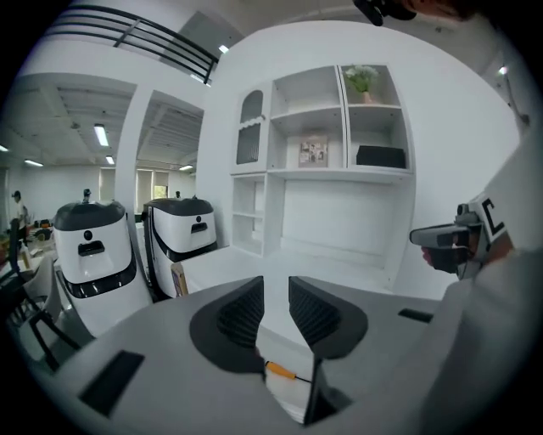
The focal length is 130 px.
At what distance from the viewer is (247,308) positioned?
83 mm

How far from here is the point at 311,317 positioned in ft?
0.240

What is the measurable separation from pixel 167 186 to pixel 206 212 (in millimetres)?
5596

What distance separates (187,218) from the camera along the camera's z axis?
34.01 inches

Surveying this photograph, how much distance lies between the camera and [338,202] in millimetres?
724

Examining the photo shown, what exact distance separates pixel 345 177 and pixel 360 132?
0.335 metres

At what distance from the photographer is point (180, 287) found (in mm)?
606

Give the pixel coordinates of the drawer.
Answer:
(287, 398)

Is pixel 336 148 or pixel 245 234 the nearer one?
pixel 336 148

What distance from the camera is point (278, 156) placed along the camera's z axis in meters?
0.754

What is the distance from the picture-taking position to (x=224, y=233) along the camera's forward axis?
1.236 meters

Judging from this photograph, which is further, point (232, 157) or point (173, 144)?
point (173, 144)

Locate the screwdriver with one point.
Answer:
(280, 371)

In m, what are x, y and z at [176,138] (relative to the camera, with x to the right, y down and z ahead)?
(-2.295, -1.809, 2.307)

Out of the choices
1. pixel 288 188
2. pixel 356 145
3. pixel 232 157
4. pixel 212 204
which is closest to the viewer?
pixel 356 145

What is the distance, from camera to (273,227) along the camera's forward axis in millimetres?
801

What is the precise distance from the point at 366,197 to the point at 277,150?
1.950 ft

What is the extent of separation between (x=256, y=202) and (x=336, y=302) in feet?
3.201

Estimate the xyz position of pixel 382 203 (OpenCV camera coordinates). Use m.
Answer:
(0.609, -0.070, 0.594)
